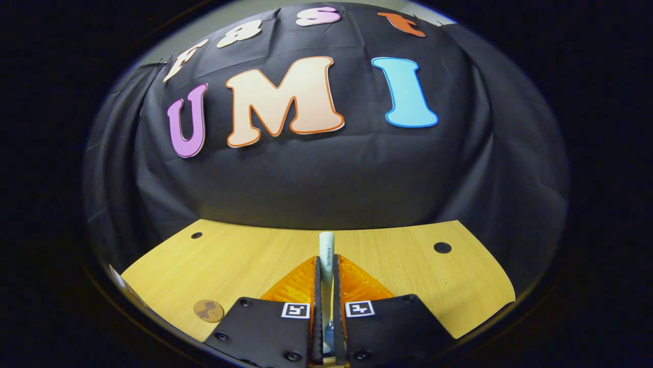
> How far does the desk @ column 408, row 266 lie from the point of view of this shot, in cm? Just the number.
30.7
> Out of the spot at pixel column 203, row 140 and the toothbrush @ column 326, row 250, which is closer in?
toothbrush @ column 326, row 250
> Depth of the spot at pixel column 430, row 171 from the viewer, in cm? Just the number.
42.2
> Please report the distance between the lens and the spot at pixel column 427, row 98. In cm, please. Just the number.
35.0
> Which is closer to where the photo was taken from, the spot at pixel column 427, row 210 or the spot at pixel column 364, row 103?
spot at pixel column 364, row 103
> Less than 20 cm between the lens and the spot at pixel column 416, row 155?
no
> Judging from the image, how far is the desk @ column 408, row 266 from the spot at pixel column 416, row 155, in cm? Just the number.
33.6
